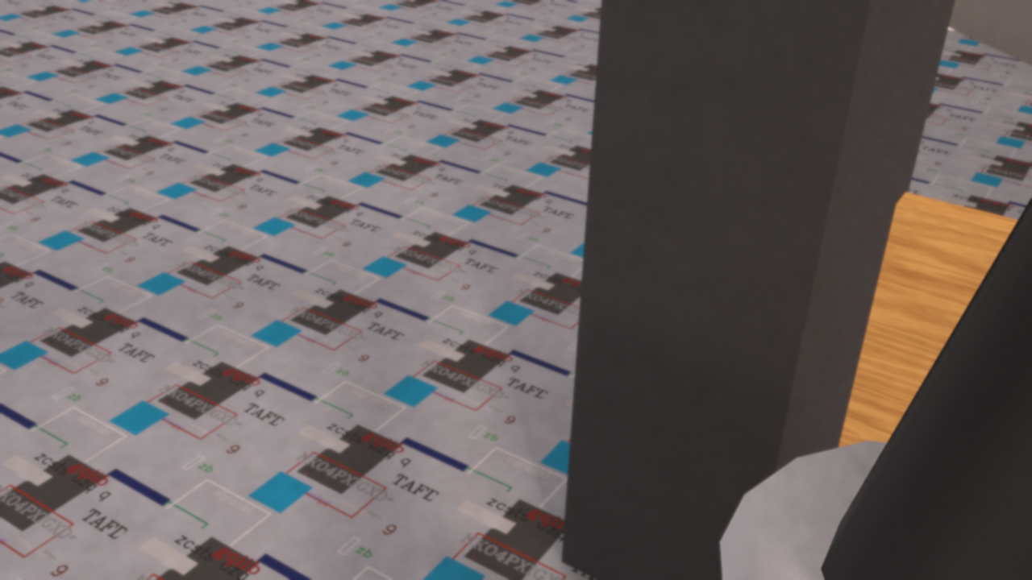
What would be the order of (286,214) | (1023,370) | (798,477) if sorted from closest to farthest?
(1023,370)
(798,477)
(286,214)

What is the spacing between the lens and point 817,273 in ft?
3.806

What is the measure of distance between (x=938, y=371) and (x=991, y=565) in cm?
4.5

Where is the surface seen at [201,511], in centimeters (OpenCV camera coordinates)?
(-50.9, 35.9, 167.1)

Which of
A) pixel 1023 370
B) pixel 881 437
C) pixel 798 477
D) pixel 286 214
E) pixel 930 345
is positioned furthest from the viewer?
pixel 286 214

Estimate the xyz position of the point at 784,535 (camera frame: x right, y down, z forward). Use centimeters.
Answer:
(7.8, 7.1, 30.0)

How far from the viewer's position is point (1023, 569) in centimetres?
22.3

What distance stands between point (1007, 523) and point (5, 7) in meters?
4.627

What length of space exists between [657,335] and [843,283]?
0.244 m

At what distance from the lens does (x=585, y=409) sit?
1432 millimetres

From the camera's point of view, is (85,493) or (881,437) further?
(85,493)

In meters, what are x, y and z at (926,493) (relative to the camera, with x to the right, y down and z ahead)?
(0.095, 0.047, 0.239)

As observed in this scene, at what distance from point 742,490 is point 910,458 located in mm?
1131

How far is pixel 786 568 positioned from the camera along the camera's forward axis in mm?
290

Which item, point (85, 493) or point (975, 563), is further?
point (85, 493)

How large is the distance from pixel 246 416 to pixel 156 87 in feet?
6.160

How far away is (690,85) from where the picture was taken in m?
1.142

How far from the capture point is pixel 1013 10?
12.941ft

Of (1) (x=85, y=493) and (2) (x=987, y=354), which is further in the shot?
(1) (x=85, y=493)

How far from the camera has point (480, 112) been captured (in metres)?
3.282

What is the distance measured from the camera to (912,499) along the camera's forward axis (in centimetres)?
24.3

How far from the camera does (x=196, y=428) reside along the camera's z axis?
6.093 feet
